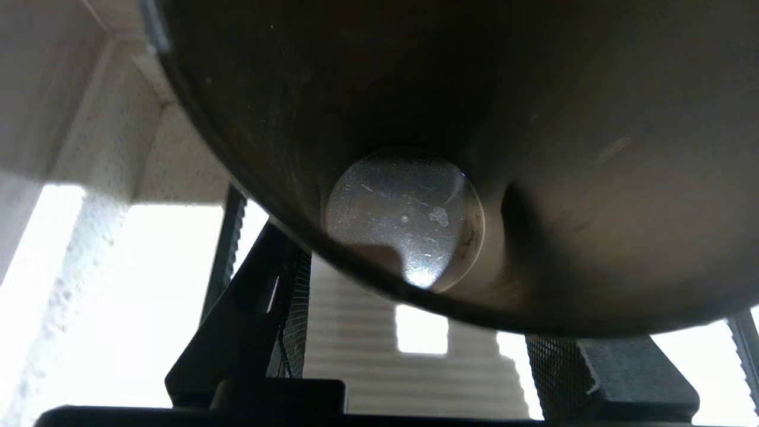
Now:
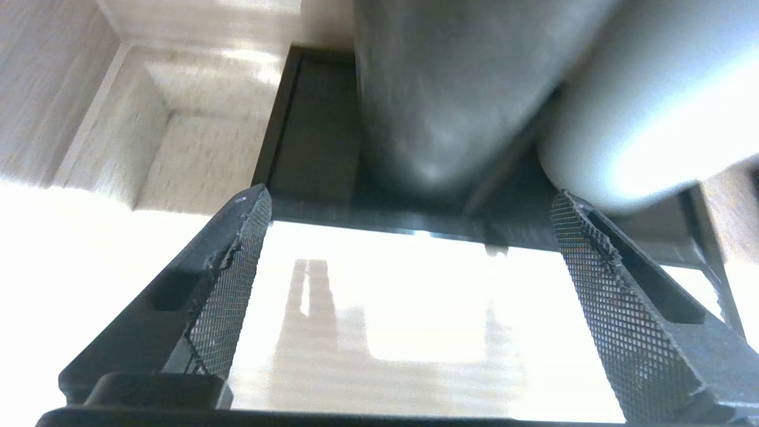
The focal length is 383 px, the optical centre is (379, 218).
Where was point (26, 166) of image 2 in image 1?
[23, 161]
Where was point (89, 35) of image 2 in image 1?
[74, 31]
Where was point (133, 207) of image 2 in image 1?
[131, 199]
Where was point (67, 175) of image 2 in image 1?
[64, 168]
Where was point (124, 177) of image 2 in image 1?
[120, 168]
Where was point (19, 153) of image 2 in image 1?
[14, 151]
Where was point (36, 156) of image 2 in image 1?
[32, 151]
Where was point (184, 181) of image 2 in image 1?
[179, 169]
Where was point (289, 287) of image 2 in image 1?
hidden
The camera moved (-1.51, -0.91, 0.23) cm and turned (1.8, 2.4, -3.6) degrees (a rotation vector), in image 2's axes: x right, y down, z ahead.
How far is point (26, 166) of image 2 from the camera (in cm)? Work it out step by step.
Match in image 1: (23, 161)
Lens distortion: small
Corrected for the turn = (23, 161) rotated by (-1.8, -2.4, 3.6) degrees = (-2, 148)
Parallax in x = -2 - 26 = -28 px
Pixels from centre = -2 - 379 = -381 px
Depth = (focal length · move right - pixels from centre · move ahead) / parallax = (383 · (-1.51) - (-381) · 0.23) / (-28) = (-578.33 - (-87.63)) / (-28) = -490.7 / (-28) = 17.5 cm
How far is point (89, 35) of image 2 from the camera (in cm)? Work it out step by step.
Match in image 1: (74, 31)
Lens distortion: small
Corrected for the turn = (74, 31) rotated by (-1.8, -2.4, 3.6) degrees = (64, 20)
Parallax in x = 64 - 89 = -25 px
Pixels from centre = 64 - 379 = -315 px
Depth = (focal length · move right - pixels from centre · move ahead) / parallax = (383 · (-1.51) - (-315) · 0.23) / (-25) = (-578.33 - (-72.45)) / (-25) = -505.88 / (-25) = 20.2 cm
